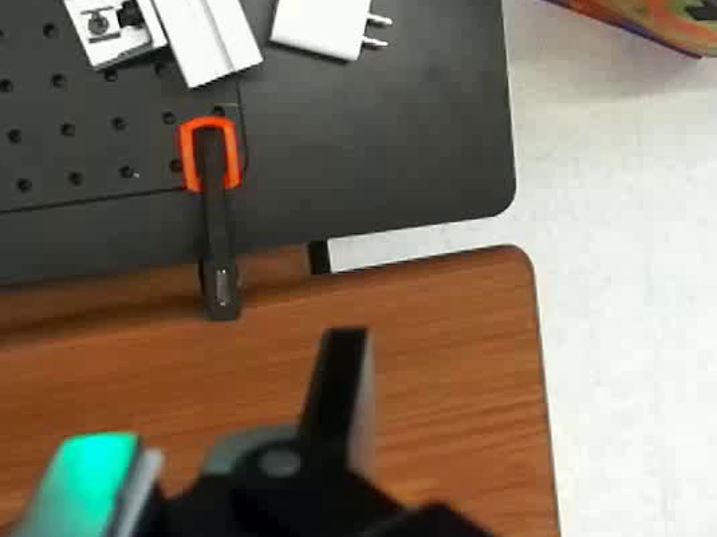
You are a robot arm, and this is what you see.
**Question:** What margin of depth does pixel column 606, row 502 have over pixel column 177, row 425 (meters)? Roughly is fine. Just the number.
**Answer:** 0.88

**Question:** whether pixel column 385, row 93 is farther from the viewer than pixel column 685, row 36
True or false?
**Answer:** False

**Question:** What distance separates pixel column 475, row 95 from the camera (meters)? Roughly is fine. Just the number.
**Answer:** 0.55

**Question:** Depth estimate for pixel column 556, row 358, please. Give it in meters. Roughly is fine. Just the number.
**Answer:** 1.37

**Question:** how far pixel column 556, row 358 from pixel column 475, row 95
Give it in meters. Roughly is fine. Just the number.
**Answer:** 0.88

